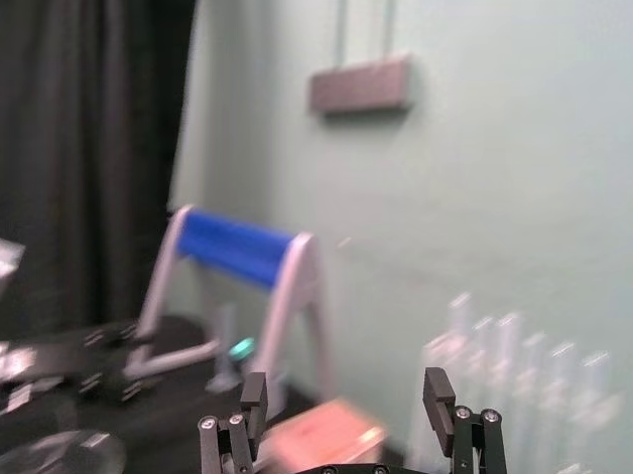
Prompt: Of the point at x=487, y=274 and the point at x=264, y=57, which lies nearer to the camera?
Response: The point at x=487, y=274, it seems.

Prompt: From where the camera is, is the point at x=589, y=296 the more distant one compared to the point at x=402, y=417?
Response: No.

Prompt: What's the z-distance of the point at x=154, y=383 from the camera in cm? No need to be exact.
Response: Approximately 45cm.

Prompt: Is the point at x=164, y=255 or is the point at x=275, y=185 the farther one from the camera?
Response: It would be the point at x=275, y=185.

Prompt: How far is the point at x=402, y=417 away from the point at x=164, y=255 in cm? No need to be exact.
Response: Best guess: 58cm.

